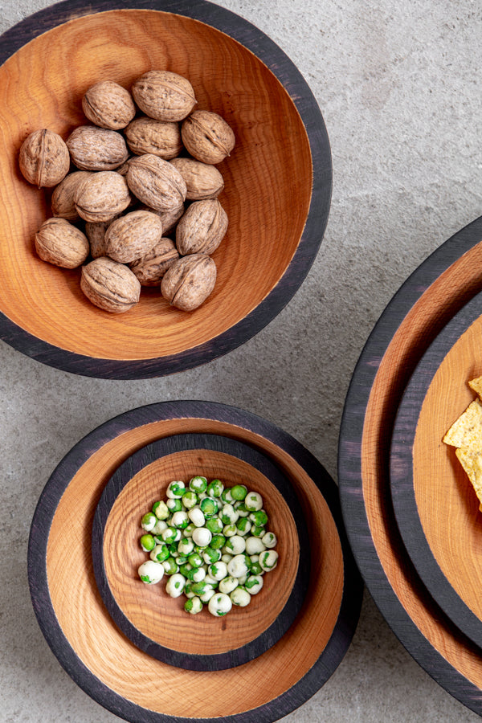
What's the walnut @ x=164, y=95's width, in cm? Reply in plain English.
To fit around the walnut @ x=164, y=95, the fingers should spread 3.0 cm.
What's the pile of walnut @ x=135, y=193's width, in cm? Reply in plain English.
To fit around the pile of walnut @ x=135, y=193, the fingers should spread 14.2 cm.
What's the pile of coated pea @ x=209, y=544's width, in cm? Reply in plain English.
To fit around the pile of coated pea @ x=209, y=544, the fingers should spread 8.9 cm.
What's the wooden bowl @ x=166, y=611's width, in cm? Reply in plain English.
To fit around the wooden bowl @ x=166, y=611, the fingers should spread 15.3 cm.
